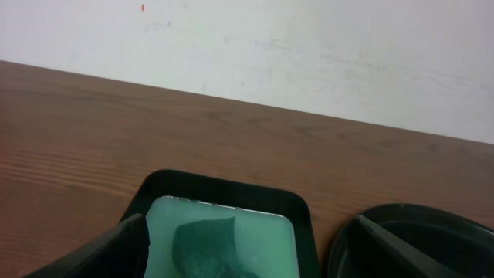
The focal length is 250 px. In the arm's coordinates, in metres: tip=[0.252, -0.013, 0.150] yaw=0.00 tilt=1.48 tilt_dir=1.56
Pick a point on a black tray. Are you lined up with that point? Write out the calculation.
Black tray: pixel (401, 212)
Going straight down, the gripper lands: below the image
Gap right in the image: about 0.252 m
Gap up in the image: about 0.187 m
Image right, in the arm's axes = (cos(yaw), sin(yaw)) = (cos(0.00), sin(0.00)) = (1.000, 0.000)
Image up, in the arm's axes = (-sin(yaw), cos(yaw)) = (0.000, 1.000)
Move = gap right * image right + gap up * image up = 0.252 * (1.000, 0.000) + 0.187 * (0.000, 1.000) = (0.252, 0.187) m
New position = tip + move = (0.252, -0.013) + (0.252, 0.187) = (0.504, 0.174) m
Distance to move = sqrt(0.252^2 + 0.187^2) = 0.314 m
Lined up (within 0.02 m)? 0.314 >= 0.02, so no
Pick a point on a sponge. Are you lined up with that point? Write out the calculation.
Sponge: pixel (205, 247)
Going straight down, the gripper lands: below the image
Gap right in the image: about -0.013 m
Gap up in the image: about 0.081 m
Image right, in the arm's axes = (cos(yaw), sin(yaw)) = (cos(0.00), sin(0.00)) = (1.000, 0.000)
Image up, in the arm's axes = (-sin(yaw), cos(yaw)) = (0.000, 1.000)
Move = gap right * image right + gap up * image up = -0.013 * (1.000, 0.000) + 0.081 * (0.000, 1.000) = (-0.013, 0.081) m
New position = tip + move = (0.252, -0.013) + (-0.013, 0.081) = (0.239, 0.068) m
Distance to move = sqrt((-0.013)^2 + 0.081^2) = 0.082 m
Lined up (within 0.02 m)? 0.082 >= 0.02, so no
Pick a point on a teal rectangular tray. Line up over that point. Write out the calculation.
Teal rectangular tray: pixel (224, 185)
Going straight down, the gripper lands: below the image
Gap right in the image: about -0.004 m
Gap up in the image: about 0.166 m
Image right, in the arm's axes = (cos(yaw), sin(yaw)) = (cos(0.00), sin(0.00)) = (1.000, 0.000)
Image up, in the arm's axes = (-sin(yaw), cos(yaw)) = (0.000, 1.000)
Move = gap right * image right + gap up * image up = -0.004 * (1.000, 0.000) + 0.166 * (0.000, 1.000) = (-0.004, 0.166) m
New position = tip + move = (0.252, -0.013) + (-0.004, 0.166) = (0.248, 0.153) m
Distance to move = sqrt((-0.004)^2 + 0.166^2) = 0.166 m
Lined up to begin with (within 0.02 m)? 0.166 >= 0.02, so no
